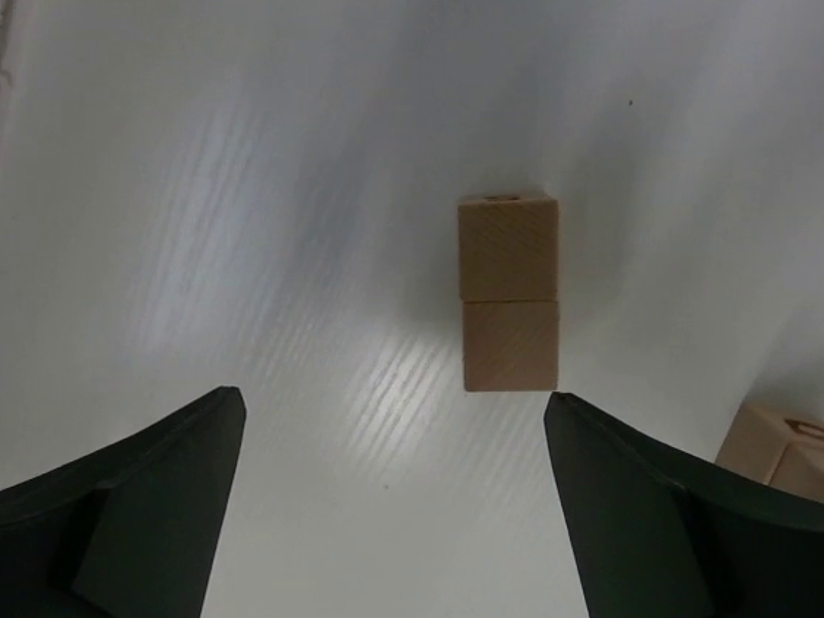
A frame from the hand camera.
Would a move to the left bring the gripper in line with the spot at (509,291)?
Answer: No.
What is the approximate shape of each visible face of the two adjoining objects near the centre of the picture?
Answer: Approximately square
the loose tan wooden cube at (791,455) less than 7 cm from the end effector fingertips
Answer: No.
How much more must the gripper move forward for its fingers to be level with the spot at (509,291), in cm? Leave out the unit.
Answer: 4.1
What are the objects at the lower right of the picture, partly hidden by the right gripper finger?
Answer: They appear to be wooden blocks.
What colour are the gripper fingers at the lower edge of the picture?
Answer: Black
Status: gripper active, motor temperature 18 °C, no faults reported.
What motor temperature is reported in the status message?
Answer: 18 °C
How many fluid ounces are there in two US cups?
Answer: 16 US fluid ounces
